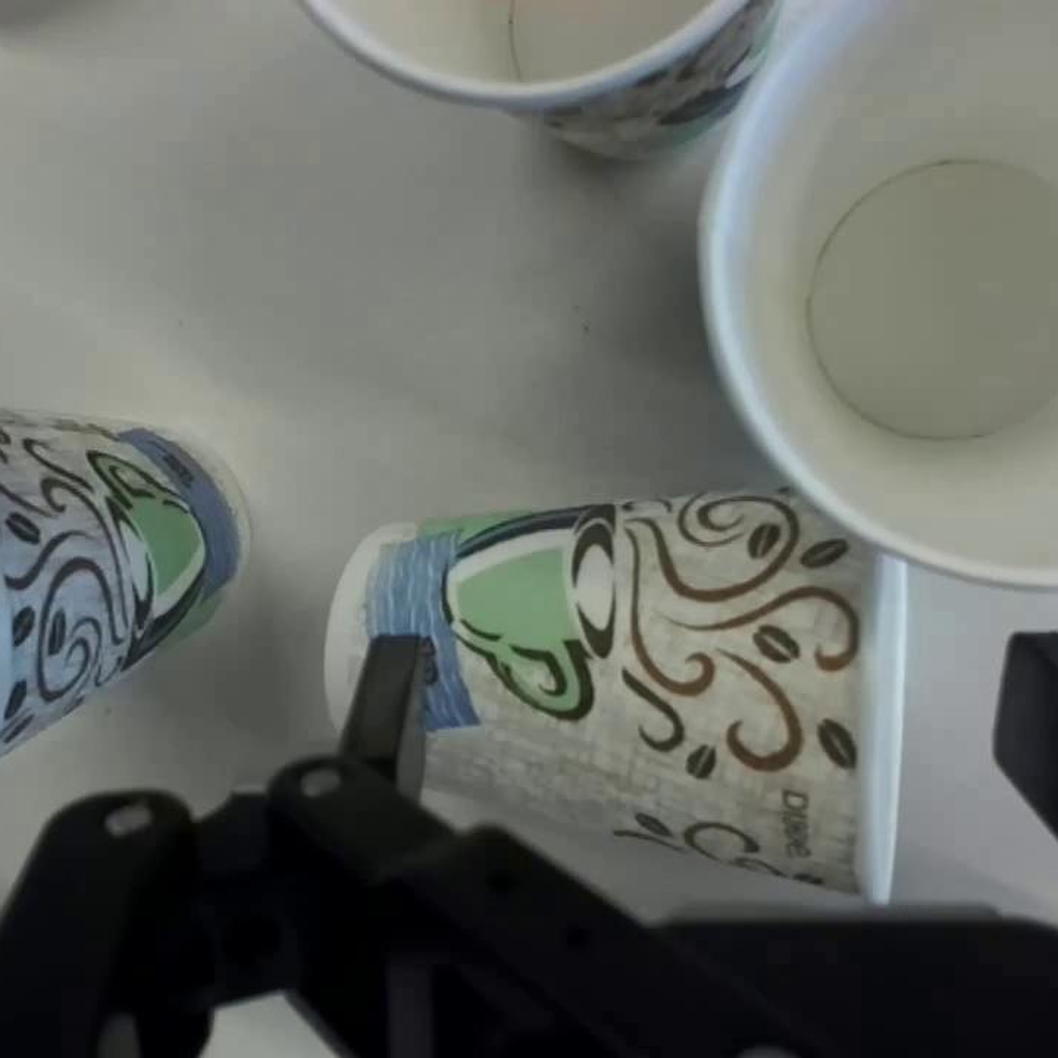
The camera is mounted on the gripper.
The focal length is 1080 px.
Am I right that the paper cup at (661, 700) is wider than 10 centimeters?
No.
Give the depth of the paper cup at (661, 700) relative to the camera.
Roughly 20.3 centimeters.
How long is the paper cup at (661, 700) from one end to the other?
Roughly 11.9 centimeters.
